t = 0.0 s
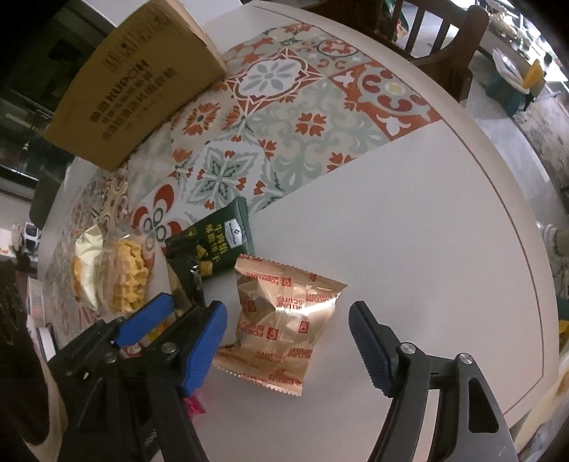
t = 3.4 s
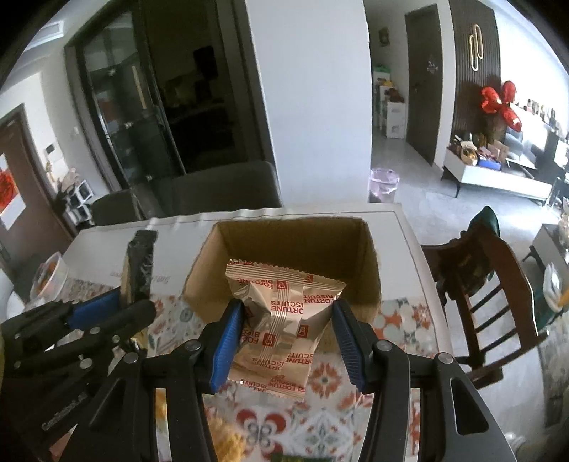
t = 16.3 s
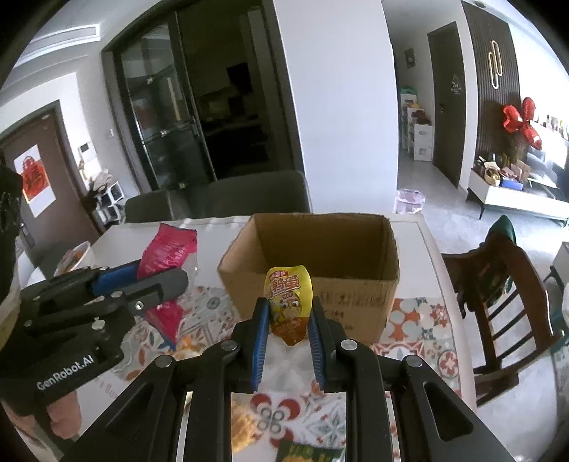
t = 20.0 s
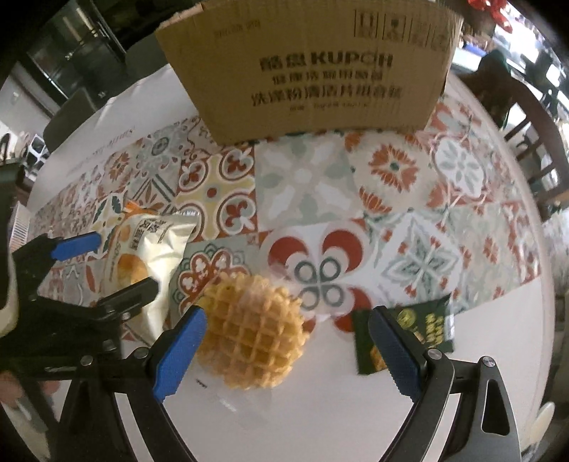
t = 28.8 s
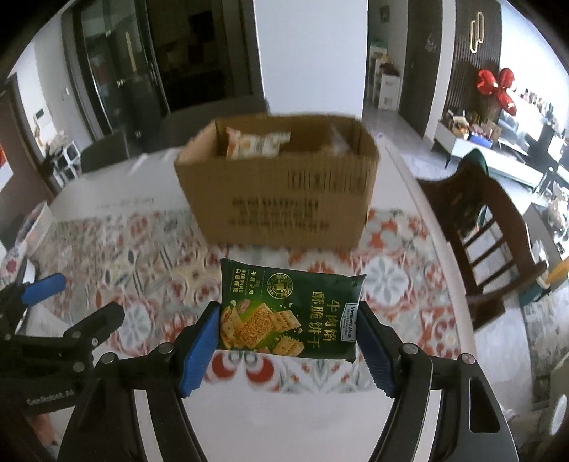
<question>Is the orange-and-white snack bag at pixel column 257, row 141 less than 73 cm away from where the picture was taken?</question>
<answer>Yes.</answer>
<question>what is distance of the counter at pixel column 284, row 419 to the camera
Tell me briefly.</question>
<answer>I'd say 18.6 cm.</answer>
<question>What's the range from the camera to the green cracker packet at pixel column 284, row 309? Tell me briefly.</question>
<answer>Depth: 10.7 cm.</answer>
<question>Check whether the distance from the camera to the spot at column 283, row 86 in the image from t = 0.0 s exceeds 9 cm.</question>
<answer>Yes.</answer>
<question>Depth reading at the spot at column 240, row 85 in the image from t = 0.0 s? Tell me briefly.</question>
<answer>Roughly 19.9 cm.</answer>
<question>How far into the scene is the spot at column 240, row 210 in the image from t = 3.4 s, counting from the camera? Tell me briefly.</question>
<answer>It's about 61.4 cm away.</answer>
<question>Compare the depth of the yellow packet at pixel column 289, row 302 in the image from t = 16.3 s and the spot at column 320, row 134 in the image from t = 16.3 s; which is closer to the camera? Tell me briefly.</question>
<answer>That's the yellow packet at pixel column 289, row 302 in the image from t = 16.3 s.</answer>
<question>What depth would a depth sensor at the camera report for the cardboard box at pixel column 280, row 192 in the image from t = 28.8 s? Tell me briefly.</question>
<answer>23.5 cm from the camera.</answer>
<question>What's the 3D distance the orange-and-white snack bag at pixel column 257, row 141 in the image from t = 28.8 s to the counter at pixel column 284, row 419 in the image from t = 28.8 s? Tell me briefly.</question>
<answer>~36.3 cm</answer>
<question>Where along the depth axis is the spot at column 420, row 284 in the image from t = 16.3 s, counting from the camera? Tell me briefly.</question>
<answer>The depth is 37.7 cm.</answer>
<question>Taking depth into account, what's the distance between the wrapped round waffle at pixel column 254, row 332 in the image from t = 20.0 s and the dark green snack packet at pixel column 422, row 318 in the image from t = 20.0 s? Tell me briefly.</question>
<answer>Somewhere around 12.5 cm.</answer>
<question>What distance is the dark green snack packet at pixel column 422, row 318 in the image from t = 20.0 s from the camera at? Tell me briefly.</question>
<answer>Somewhere near 13.7 cm.</answer>
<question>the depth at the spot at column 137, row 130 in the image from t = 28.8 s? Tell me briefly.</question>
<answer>Around 130.7 cm.</answer>
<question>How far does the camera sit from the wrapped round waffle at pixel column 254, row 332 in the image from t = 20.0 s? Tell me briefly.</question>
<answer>Looks like 13.9 cm.</answer>
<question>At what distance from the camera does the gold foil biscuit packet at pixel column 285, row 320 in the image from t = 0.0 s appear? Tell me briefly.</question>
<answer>I'd estimate 11.2 cm.</answer>
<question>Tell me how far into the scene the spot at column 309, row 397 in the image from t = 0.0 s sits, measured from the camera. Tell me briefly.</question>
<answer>Somewhere near 12.9 cm.</answer>
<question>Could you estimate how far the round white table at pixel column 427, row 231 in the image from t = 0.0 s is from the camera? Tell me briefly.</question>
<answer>Roughly 12.5 cm from the viewpoint.</answer>
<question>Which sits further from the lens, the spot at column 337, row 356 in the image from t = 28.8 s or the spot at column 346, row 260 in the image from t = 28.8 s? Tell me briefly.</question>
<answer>That would be the spot at column 346, row 260 in the image from t = 28.8 s.</answer>
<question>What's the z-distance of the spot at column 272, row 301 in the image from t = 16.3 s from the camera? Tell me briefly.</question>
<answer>Approximately 11.1 cm.</answer>
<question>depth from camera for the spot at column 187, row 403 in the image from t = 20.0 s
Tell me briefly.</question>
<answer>The depth is 15.2 cm.</answer>
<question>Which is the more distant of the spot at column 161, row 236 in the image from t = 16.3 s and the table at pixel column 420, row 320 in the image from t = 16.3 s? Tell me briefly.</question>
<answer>The table at pixel column 420, row 320 in the image from t = 16.3 s.</answer>
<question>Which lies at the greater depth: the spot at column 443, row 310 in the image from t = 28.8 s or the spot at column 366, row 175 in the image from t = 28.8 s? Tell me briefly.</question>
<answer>I think the spot at column 443, row 310 in the image from t = 28.8 s.</answer>
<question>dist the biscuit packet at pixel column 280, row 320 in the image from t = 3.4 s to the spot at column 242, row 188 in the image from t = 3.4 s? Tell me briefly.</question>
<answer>It comes to 56.7 cm.</answer>
